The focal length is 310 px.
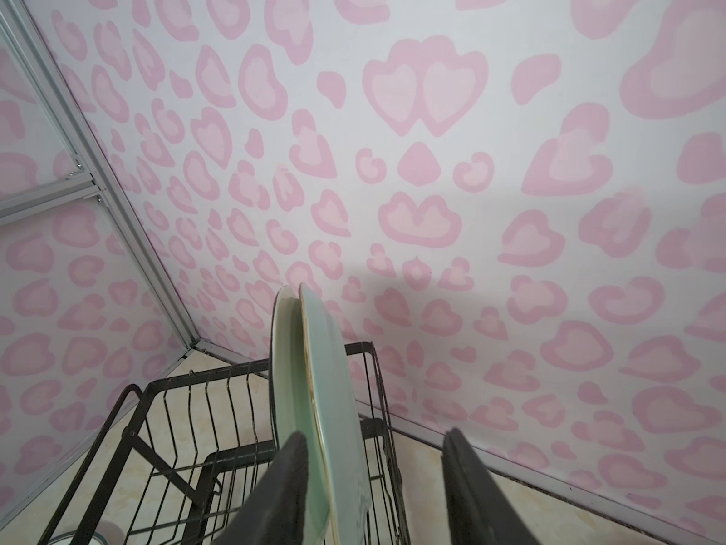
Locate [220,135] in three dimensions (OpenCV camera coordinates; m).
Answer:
(-0.198, -0.178, 0.432)

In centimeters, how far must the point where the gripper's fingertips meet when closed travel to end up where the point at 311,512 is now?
11.7

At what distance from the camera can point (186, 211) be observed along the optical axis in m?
0.55

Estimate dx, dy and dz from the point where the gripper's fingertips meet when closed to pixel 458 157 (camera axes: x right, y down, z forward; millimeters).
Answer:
(95, -160, 213)

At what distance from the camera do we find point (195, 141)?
456 mm

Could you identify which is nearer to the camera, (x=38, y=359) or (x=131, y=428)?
(x=131, y=428)

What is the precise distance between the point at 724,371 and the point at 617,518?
27.0 centimetres

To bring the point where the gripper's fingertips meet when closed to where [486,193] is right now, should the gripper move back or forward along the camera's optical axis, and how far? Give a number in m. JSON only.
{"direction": "forward", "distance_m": 0.216}

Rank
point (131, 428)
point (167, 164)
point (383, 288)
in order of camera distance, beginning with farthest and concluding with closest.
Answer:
point (167, 164)
point (383, 288)
point (131, 428)

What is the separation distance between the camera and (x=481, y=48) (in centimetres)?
25.7

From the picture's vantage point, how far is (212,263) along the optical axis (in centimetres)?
60.1

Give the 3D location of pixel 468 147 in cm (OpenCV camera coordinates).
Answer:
(10.5, -11.5, 29.8)

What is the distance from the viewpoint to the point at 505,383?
1.388ft

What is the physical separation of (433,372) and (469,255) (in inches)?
8.22

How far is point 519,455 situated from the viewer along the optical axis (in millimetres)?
484

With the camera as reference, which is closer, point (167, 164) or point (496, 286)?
point (496, 286)

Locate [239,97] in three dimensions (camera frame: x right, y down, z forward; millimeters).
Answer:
(-154, -204, 388)

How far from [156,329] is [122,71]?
51.3 cm

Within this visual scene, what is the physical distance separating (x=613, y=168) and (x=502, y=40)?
0.14 m

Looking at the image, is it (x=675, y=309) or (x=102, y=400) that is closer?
(x=675, y=309)

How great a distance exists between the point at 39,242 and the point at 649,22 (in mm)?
828

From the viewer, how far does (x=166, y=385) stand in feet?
1.19

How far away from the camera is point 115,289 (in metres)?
0.65

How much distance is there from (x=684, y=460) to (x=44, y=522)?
3.000 feet

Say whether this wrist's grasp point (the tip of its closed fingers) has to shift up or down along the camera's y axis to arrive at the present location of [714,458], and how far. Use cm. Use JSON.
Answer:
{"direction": "down", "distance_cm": 14.7}

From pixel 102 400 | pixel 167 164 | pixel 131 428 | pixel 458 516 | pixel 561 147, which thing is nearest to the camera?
pixel 458 516

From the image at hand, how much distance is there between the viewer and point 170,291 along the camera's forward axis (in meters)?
0.72
